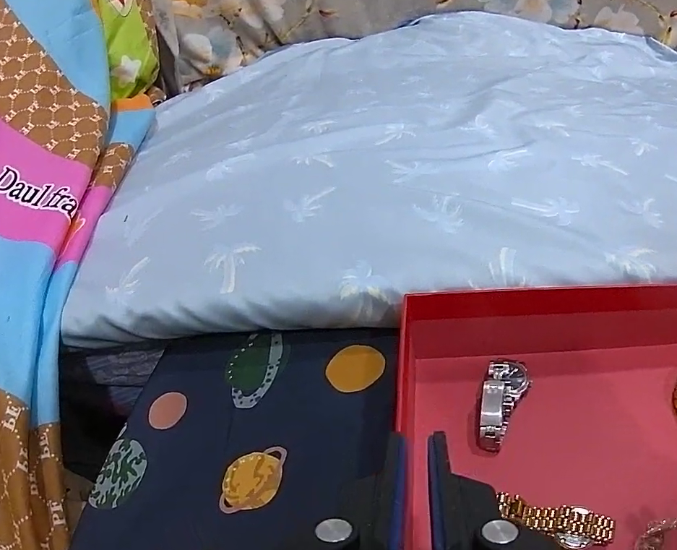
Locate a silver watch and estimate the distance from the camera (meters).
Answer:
(501, 402), 0.199 meters

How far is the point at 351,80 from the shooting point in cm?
66.1

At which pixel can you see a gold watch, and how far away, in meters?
(555, 514), 0.155 meters

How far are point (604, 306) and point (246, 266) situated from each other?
8.78 inches

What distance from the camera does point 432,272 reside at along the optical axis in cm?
25.6

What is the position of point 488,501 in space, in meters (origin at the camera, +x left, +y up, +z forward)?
(-0.031, -0.048, 0.081)

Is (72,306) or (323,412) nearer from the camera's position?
(323,412)

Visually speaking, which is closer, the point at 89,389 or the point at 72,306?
the point at 72,306

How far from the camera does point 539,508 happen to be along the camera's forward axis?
16.0cm

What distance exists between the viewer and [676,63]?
686 millimetres

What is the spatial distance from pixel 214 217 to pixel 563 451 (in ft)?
0.998

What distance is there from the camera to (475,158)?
0.371 m

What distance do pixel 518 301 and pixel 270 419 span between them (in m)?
0.152

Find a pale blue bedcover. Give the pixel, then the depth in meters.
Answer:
(490, 163), 0.359 meters

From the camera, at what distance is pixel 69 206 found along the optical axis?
0.382m

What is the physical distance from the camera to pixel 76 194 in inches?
15.64

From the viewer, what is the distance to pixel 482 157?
0.371 metres

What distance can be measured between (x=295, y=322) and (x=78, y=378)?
25.8 cm

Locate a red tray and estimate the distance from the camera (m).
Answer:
(562, 302), 0.214 m

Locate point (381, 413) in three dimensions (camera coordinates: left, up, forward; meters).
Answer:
(-0.022, -0.074, 0.231)

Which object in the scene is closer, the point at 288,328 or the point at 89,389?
the point at 288,328
